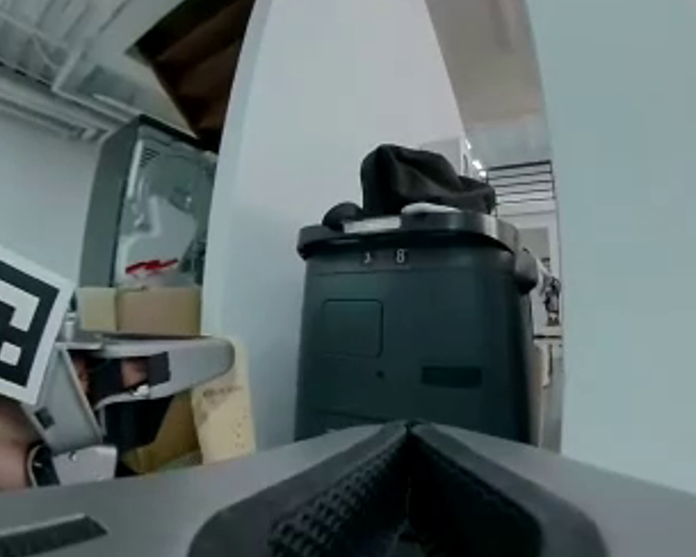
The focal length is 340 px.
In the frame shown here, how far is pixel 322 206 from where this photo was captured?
1.194 metres

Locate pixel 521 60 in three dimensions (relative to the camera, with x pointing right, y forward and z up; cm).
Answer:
(258.6, 428.5, 340.3)

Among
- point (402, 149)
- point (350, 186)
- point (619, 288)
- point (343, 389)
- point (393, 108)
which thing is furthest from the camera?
point (393, 108)

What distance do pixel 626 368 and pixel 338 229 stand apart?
0.580 m

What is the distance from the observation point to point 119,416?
210 mm

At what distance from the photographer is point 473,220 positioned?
0.613m

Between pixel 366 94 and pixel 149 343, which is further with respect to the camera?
pixel 366 94

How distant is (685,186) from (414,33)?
2.446 meters

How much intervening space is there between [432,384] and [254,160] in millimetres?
740

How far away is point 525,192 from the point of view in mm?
5358

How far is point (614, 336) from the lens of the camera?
9.41 inches

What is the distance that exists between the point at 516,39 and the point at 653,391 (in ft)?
18.800

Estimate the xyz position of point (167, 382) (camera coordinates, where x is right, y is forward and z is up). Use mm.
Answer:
(-120, 221, -69)

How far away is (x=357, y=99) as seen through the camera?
1.390 m

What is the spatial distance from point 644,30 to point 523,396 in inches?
25.70

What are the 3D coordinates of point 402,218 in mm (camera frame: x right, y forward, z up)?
(103, 646, 115)

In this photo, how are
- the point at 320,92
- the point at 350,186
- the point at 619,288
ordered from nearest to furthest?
the point at 619,288 < the point at 320,92 < the point at 350,186

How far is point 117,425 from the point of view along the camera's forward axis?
210mm

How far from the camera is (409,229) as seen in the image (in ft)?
2.107

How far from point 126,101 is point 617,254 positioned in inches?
122.78

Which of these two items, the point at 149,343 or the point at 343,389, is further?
the point at 343,389

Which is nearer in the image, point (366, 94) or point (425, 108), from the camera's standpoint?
point (366, 94)

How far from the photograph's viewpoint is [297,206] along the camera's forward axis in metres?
1.084
